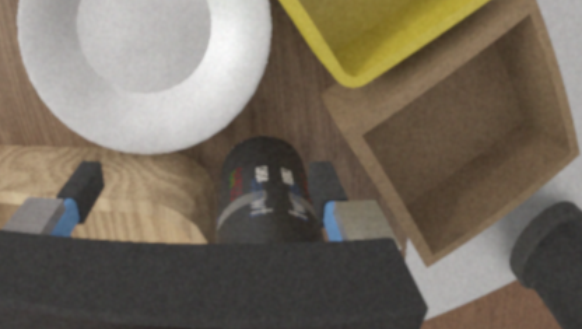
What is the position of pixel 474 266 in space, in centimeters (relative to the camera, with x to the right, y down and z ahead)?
(16.8, 9.5, 34.0)

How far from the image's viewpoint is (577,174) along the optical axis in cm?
31.1

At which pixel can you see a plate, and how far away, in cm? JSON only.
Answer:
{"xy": [144, 24], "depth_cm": 21.1}

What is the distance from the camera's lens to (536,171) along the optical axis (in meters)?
0.233

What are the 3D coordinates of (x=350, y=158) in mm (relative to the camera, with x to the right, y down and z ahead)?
(40, -3, 271)

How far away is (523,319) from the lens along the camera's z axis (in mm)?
1929

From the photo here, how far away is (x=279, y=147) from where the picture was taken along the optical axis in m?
0.240

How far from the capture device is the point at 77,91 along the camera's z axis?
0.709ft

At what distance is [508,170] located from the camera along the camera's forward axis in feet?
0.823

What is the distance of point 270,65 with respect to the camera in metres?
0.235

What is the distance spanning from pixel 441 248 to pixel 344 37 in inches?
5.59

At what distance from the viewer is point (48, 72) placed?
0.204 meters
